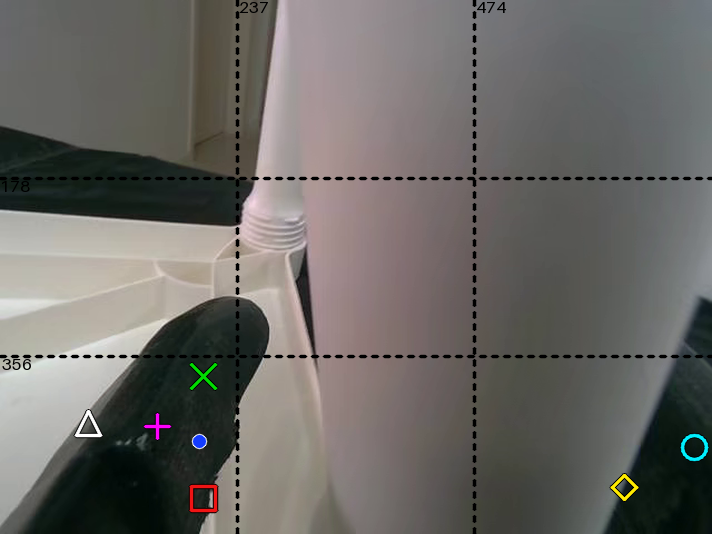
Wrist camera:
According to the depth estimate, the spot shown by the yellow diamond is 2.4 inches from the camera.
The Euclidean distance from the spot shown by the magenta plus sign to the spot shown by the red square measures 0.6 inches.
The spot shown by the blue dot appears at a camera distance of 2.5 inches.
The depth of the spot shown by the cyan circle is 2.3 inches.
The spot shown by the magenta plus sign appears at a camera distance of 2.3 inches.
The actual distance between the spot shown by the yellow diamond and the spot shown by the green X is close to 2.5 inches.
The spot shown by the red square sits 2.6 inches from the camera.
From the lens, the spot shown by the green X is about 2.7 inches away.
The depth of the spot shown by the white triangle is 2.5 inches.
